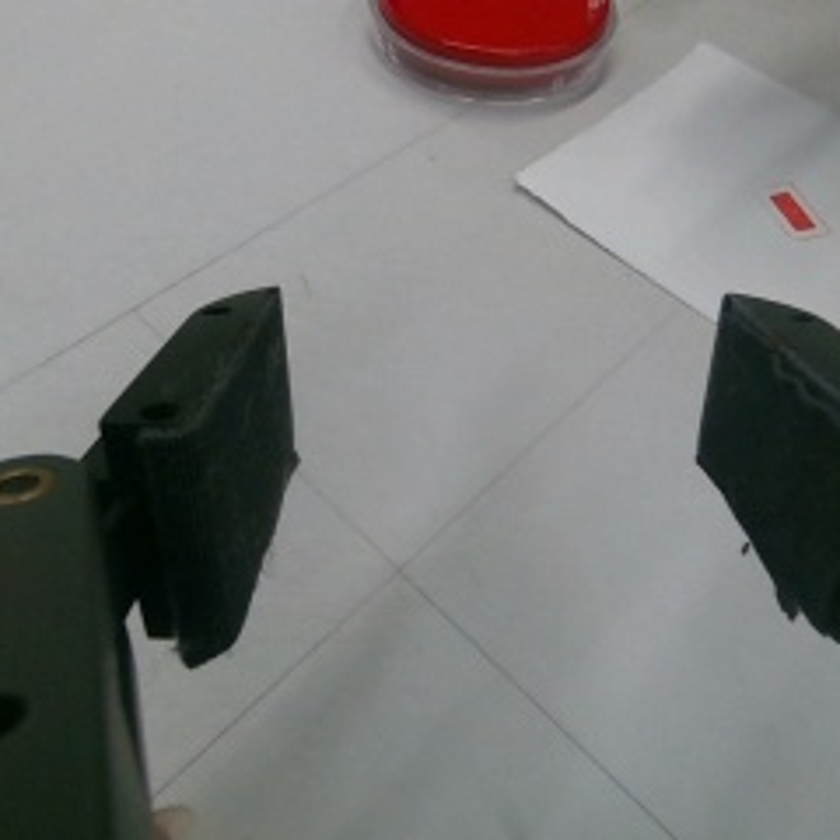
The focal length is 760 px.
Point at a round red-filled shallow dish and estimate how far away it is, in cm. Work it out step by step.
Location: (488, 47)
Edge pixels: (383, 50), (603, 50)
Size in the image = 603 - 383 = 220 px
True size ≈ 6.9 cm
Distance = focal length * true size / size in the image = 760 * 6.9 / 220 = 23.8 cm
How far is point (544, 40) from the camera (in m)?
0.233
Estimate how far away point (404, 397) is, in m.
0.173
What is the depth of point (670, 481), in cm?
16.6
